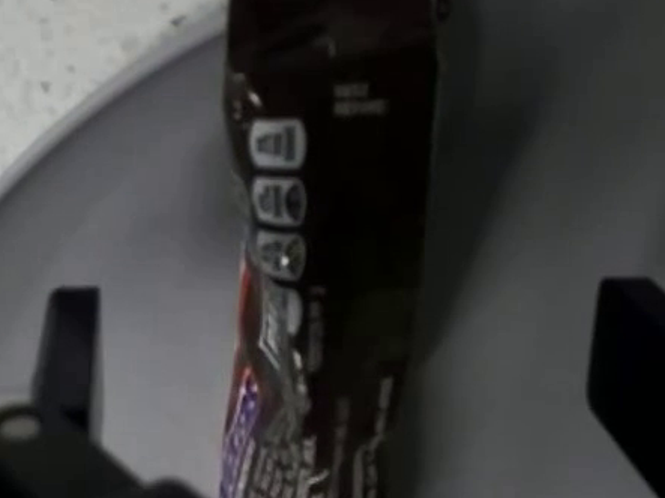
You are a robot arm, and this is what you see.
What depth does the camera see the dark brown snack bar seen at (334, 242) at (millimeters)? 161 mm.
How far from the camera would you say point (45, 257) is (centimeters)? 18.8 cm.
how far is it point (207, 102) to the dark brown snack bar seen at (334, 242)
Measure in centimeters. 3.5 cm.
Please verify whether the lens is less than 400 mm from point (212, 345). Yes.
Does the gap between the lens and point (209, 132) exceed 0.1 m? Yes.
